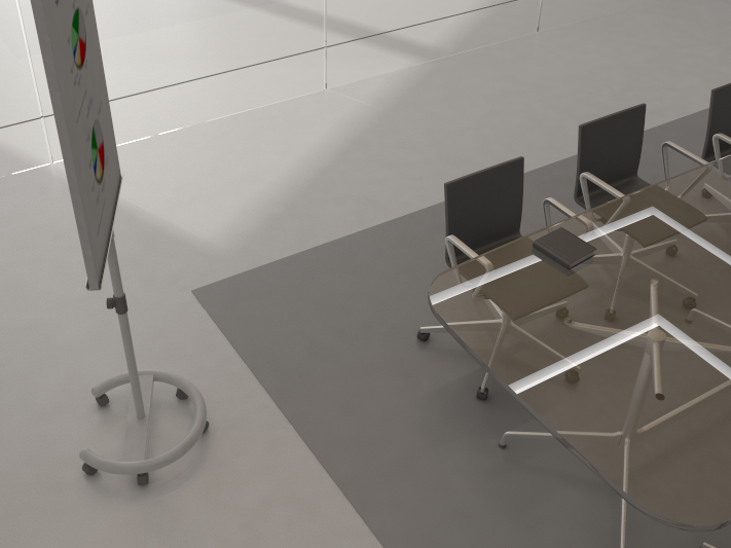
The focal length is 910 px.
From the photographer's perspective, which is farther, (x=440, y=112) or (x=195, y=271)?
(x=440, y=112)

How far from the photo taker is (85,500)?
3.45 m

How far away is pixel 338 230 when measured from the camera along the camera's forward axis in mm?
4867

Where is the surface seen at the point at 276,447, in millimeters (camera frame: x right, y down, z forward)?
(-361, 700, 3681)

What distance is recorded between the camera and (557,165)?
5434 millimetres

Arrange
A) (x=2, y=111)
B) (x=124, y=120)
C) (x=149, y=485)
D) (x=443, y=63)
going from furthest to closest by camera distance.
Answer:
1. (x=443, y=63)
2. (x=124, y=120)
3. (x=2, y=111)
4. (x=149, y=485)

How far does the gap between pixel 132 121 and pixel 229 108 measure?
65 centimetres

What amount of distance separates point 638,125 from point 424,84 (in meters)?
2.14

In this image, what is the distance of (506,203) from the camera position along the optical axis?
400cm

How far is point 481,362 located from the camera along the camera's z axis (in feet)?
10.0

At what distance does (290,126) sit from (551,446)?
2.87m

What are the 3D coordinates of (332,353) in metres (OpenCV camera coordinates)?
(-0.15, 0.36, 4.11)

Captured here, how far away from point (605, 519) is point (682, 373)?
2.40ft

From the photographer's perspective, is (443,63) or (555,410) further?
(443,63)

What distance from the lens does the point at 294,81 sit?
5.97 metres

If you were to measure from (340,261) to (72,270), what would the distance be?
53.1 inches

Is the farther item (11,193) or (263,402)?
(11,193)

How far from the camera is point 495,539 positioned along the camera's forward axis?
3.36m

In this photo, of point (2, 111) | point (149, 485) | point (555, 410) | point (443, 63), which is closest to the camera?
point (555, 410)

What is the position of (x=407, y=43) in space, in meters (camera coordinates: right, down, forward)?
(0.29, -1.60, 6.32)

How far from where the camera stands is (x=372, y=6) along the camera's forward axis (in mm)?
5987

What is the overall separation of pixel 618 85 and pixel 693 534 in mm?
3690

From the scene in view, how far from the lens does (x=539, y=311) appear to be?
3267 mm
